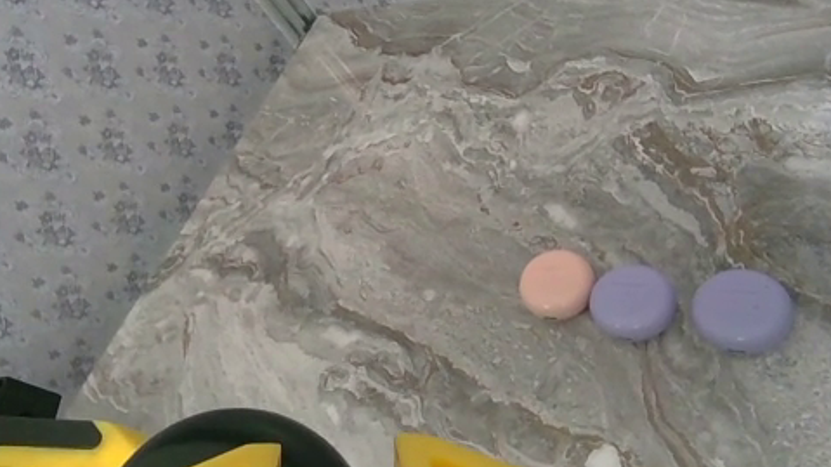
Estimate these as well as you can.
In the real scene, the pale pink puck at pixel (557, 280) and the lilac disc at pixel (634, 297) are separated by 5 cm, point to point.
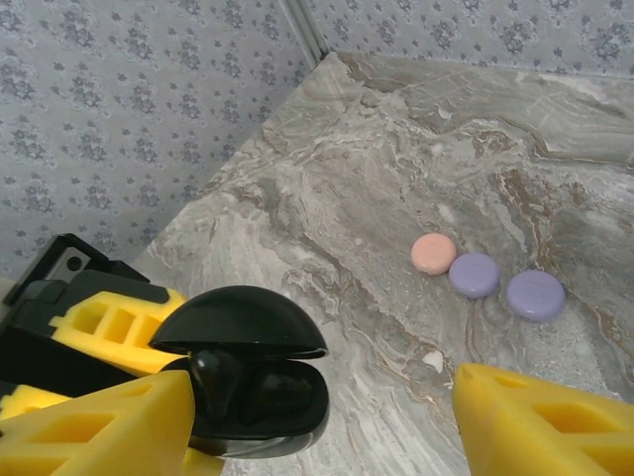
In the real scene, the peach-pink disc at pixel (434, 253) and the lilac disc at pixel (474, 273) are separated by 5 cm, point to point.
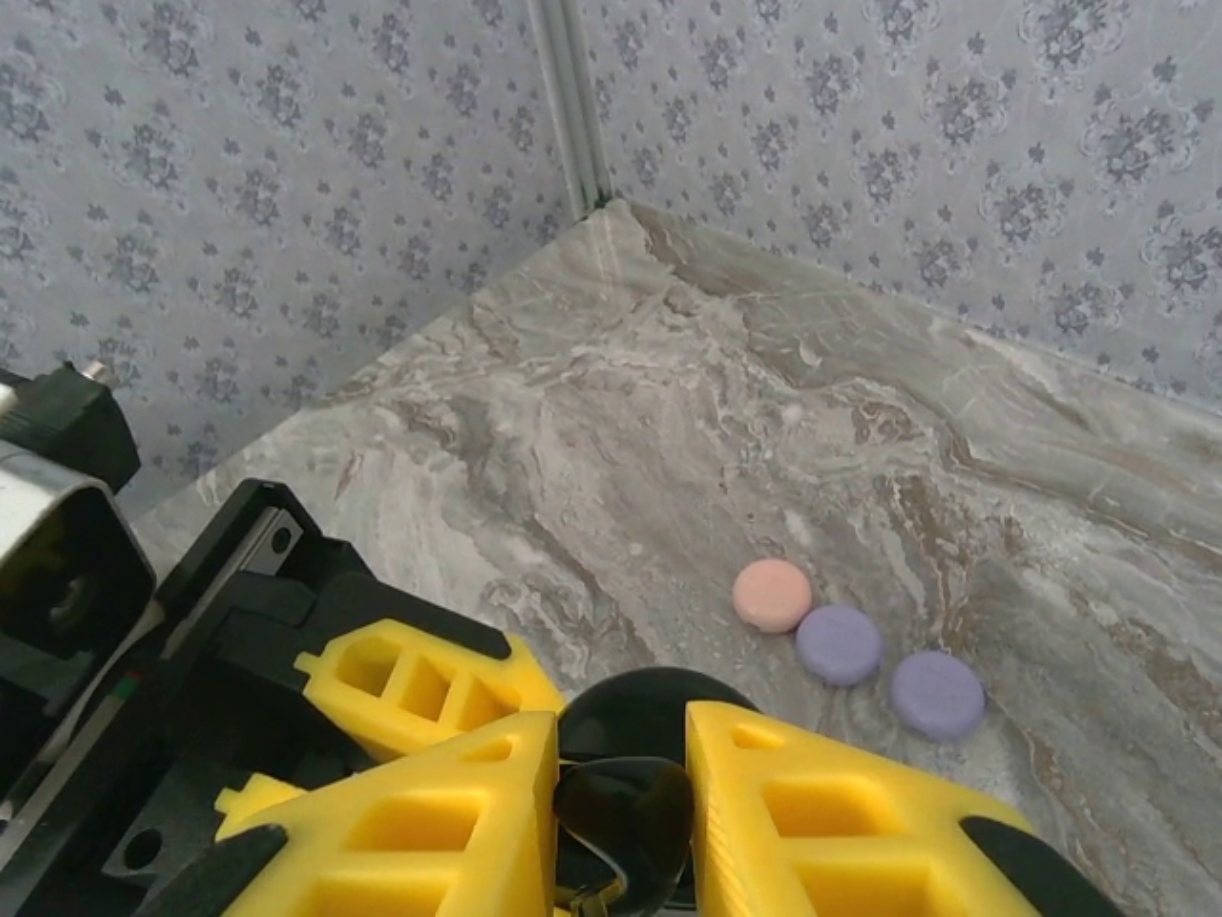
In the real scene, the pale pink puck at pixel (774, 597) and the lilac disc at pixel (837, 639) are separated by 5 cm, point to point.
